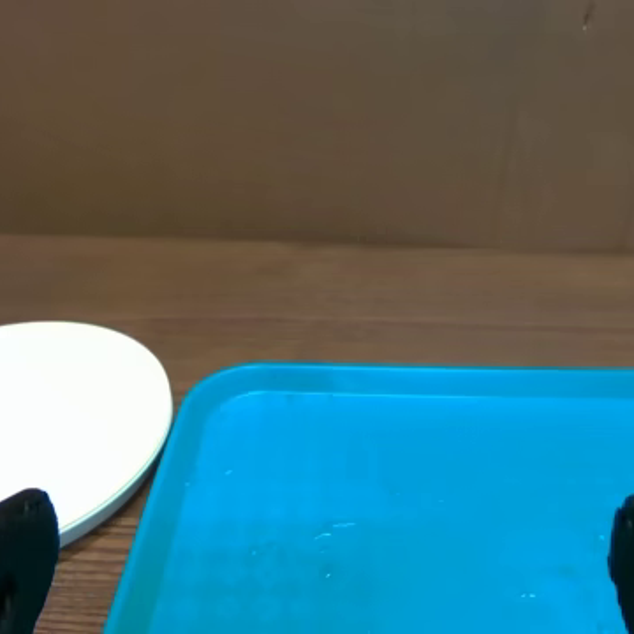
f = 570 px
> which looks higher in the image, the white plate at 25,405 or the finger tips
The white plate at 25,405.
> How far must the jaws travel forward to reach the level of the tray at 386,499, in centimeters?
16.1 centimeters.
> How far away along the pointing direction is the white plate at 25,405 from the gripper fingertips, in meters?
0.226 meters.
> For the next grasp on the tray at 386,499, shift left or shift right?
Right.
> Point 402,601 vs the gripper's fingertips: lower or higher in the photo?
Lower.
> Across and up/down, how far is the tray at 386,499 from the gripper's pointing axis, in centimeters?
2.7 centimeters to the right, 14.9 centimeters down.
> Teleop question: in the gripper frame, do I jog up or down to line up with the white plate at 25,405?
Down.
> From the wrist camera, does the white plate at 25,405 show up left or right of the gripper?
Left.
